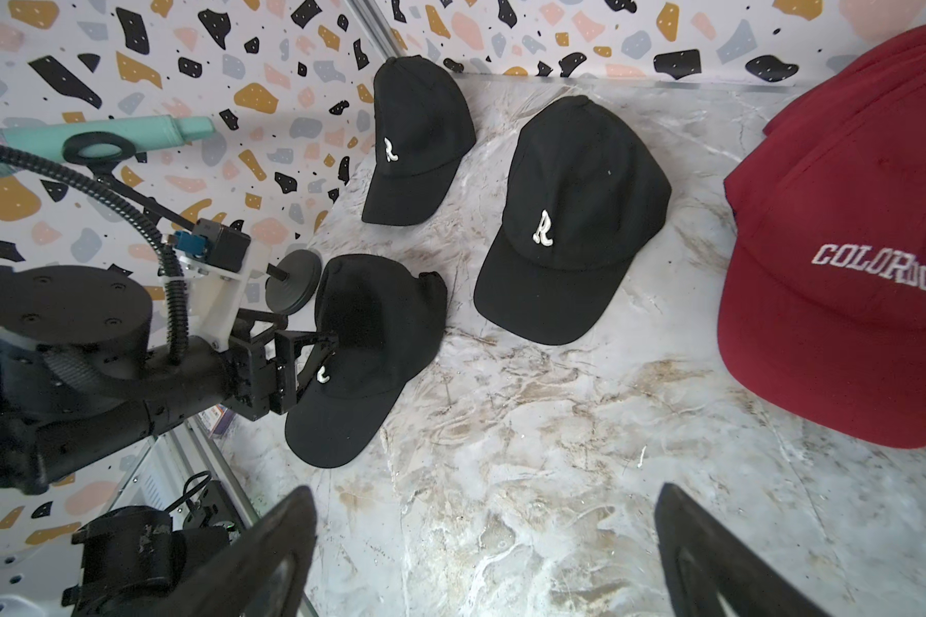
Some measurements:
To be level with the red cap at (852, 330), the gripper must still advance 15.8 cm.
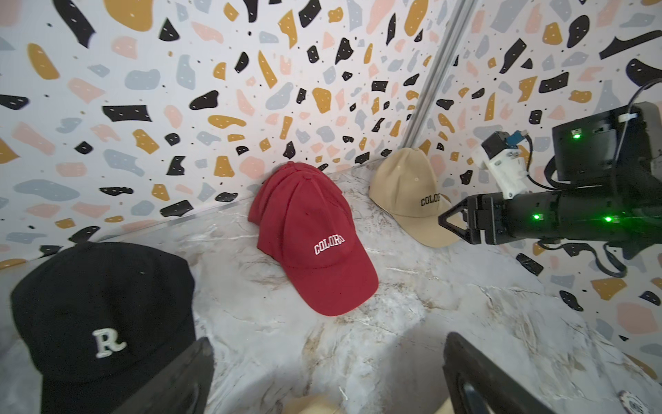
To be level with the red cap at (309, 237), the gripper must still advance 27.7 cm.
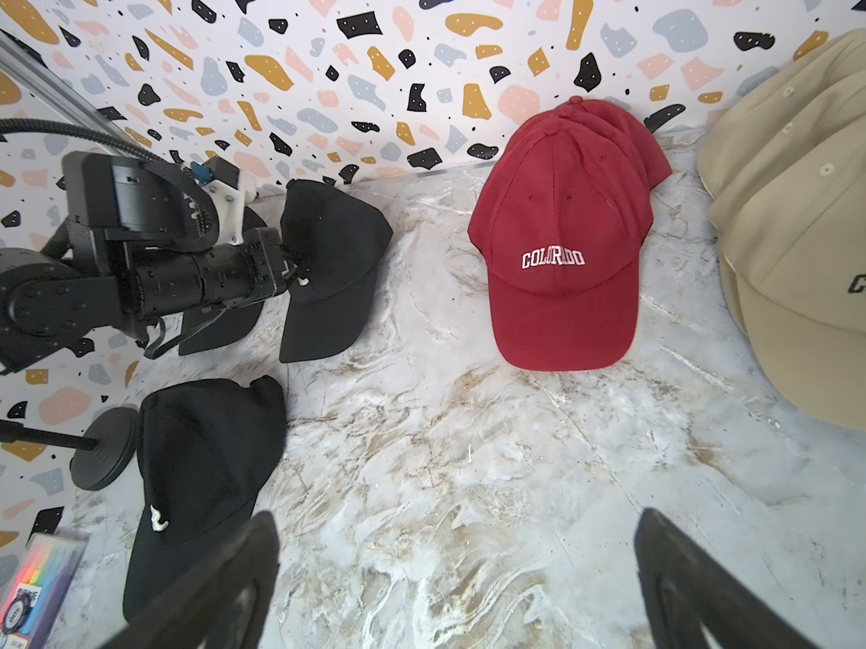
To be level with the red cap at (561, 222), the gripper must still advance 31.2 cm.
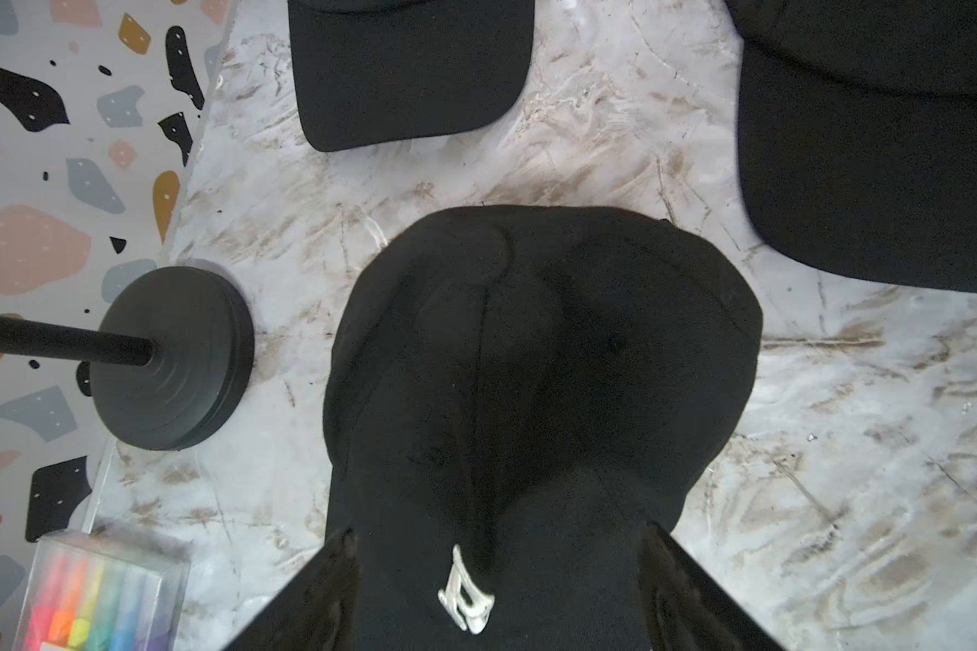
To be level with the black cap at (405, 67), the gripper must still advance 20.7 cm.
